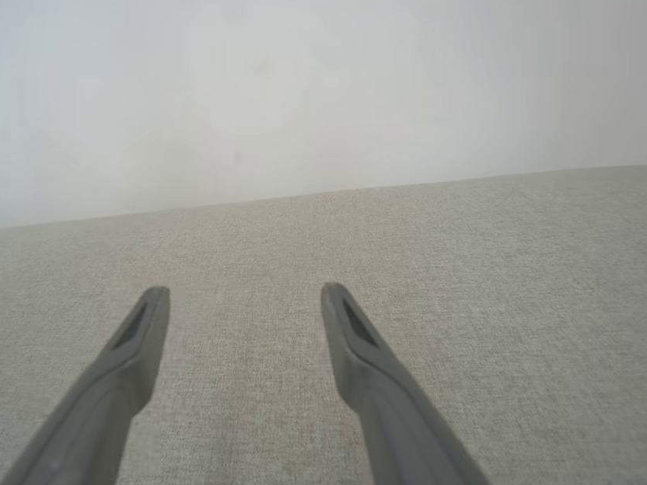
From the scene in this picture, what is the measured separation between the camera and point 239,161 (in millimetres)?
540

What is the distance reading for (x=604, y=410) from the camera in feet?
0.53

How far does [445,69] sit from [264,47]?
8.48 inches

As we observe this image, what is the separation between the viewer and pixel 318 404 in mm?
163

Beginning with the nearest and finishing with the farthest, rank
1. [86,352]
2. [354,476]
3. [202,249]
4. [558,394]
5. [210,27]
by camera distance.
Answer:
1. [354,476]
2. [558,394]
3. [86,352]
4. [202,249]
5. [210,27]

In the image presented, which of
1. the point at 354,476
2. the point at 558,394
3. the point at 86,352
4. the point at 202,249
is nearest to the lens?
the point at 354,476

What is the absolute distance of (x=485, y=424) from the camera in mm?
156

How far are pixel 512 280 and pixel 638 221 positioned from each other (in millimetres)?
127

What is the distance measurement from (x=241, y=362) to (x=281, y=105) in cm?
40.3

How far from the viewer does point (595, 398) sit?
0.17 meters

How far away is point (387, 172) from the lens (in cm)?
55.8

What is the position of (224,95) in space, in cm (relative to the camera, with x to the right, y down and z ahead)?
(-12.9, -19.1, 50.0)

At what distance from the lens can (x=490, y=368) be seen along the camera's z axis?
0.18 m

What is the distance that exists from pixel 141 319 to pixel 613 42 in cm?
59.7

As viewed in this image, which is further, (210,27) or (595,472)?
(210,27)

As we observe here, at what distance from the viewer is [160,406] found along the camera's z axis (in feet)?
0.53

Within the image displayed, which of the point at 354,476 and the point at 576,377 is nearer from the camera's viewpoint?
the point at 354,476

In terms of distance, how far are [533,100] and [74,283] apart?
54.3cm

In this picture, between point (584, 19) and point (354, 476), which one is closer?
point (354, 476)

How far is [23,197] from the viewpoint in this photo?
1.772ft

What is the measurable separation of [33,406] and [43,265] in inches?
6.06

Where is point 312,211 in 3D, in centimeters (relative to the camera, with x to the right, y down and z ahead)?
(-1.1, -2.9, 34.9)

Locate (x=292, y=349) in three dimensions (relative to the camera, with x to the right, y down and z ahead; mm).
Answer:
(-16, 54, 191)
